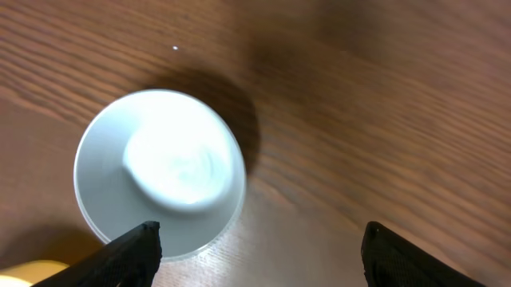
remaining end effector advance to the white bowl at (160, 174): 4.6 in
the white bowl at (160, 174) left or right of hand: left
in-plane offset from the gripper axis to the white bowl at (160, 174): left: 3.2 in, down: 1.9 in
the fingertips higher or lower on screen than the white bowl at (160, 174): lower
